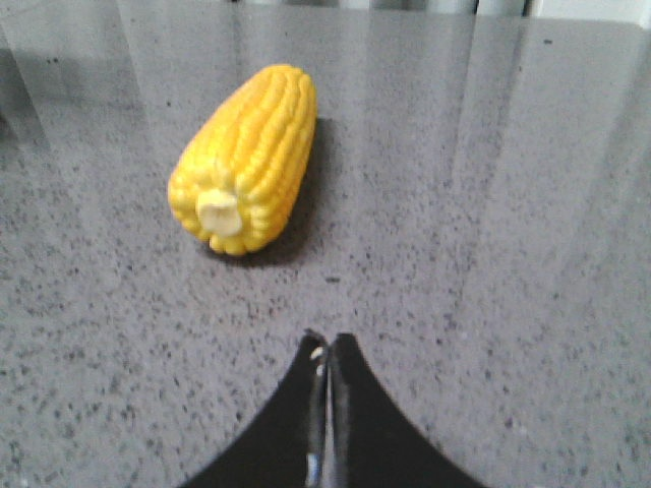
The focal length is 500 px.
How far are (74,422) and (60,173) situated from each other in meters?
0.167

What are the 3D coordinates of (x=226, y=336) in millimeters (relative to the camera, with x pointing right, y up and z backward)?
(-38, -38, -182)

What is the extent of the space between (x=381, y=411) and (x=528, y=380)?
113mm

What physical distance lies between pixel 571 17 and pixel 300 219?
530 millimetres

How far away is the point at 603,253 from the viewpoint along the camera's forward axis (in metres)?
0.228

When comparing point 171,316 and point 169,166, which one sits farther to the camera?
point 169,166

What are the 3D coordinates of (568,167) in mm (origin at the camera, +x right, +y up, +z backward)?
(140, 39, -295)

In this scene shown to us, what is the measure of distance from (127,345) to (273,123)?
111 mm

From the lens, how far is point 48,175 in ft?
0.895

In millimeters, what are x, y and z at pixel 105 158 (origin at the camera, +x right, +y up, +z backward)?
(-130, 44, -291)

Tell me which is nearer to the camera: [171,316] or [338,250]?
[171,316]

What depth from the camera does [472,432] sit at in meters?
0.154

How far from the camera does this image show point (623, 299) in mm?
204

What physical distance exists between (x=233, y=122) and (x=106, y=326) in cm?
9.6

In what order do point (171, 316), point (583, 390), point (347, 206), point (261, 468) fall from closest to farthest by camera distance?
point (261, 468) → point (583, 390) → point (171, 316) → point (347, 206)

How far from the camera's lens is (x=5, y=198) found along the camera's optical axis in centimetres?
25.2

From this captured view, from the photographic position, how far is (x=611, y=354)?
0.180 m

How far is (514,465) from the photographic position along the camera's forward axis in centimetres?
14.5

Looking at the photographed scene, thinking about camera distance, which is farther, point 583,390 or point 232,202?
point 232,202

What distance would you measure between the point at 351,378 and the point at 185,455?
0.280 feet

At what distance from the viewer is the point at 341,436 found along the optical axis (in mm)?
72

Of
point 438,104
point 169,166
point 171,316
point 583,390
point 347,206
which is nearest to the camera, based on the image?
point 583,390

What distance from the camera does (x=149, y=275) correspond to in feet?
0.683
